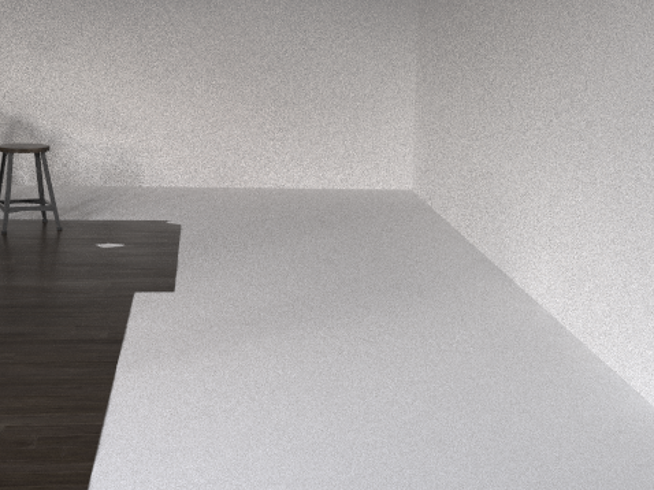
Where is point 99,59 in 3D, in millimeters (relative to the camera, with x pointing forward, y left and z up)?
(9479, 1740, 1423)

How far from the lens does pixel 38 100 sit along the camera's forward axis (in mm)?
9499

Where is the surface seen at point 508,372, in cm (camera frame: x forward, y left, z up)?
(491, -74, -52)

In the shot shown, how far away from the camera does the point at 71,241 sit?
7.43 meters

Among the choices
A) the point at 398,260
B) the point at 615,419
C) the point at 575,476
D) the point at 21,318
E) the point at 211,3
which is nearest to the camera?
the point at 575,476

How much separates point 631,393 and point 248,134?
5.54 m

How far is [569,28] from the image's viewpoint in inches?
221

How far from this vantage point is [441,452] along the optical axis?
13.2 feet

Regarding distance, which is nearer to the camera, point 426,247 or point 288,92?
point 426,247

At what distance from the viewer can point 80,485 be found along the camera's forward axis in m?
3.70

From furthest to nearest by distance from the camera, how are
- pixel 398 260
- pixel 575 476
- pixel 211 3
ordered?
1. pixel 211 3
2. pixel 398 260
3. pixel 575 476

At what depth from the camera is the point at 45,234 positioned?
7612mm

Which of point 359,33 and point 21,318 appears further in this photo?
point 359,33

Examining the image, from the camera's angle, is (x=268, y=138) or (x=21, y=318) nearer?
(x=21, y=318)

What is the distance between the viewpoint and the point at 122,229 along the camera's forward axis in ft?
25.8

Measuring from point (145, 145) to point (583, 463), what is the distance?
632cm

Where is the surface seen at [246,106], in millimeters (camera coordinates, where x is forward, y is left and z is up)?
(9660, 626, 1097)

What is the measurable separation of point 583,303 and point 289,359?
1.36m

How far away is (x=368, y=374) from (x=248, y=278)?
5.92ft

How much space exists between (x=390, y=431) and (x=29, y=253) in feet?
11.4

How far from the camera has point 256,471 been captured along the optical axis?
3.83 metres

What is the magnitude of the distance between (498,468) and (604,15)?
220 centimetres

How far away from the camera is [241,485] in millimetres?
3721
